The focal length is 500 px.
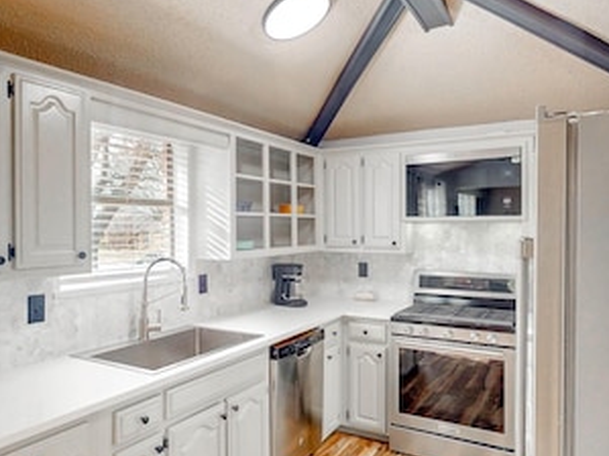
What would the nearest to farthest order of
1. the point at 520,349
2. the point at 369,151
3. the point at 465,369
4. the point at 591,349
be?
the point at 591,349, the point at 520,349, the point at 465,369, the point at 369,151

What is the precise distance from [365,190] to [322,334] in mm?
1174

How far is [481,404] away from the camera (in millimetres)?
3017

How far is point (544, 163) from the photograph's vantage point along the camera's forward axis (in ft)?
4.60

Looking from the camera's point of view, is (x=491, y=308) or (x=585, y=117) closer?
(x=585, y=117)

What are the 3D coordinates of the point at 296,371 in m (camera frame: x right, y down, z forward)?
(-0.06, 0.82, 2.83)

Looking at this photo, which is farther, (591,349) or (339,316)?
(339,316)

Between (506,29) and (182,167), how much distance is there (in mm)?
1909

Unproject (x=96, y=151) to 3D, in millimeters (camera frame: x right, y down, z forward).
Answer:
(-1024, -374, 2369)

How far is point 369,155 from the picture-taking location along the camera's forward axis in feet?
12.2

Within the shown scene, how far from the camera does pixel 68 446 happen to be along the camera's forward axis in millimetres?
1564

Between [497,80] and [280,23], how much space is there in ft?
4.69

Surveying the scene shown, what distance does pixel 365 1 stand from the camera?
252 centimetres

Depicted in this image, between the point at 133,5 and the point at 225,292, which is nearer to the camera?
the point at 133,5

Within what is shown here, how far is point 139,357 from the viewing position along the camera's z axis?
2.45 m

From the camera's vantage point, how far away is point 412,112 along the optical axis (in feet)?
11.5

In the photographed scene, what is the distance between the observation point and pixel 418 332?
315cm

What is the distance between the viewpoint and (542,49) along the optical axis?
2.74 m

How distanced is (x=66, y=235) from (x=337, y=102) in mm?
2145

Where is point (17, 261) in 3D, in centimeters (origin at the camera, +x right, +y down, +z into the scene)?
(-104, 12, 172)

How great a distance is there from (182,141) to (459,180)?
6.21 feet

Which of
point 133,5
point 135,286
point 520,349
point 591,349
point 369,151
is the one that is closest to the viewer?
point 591,349

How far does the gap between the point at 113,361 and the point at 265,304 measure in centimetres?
145
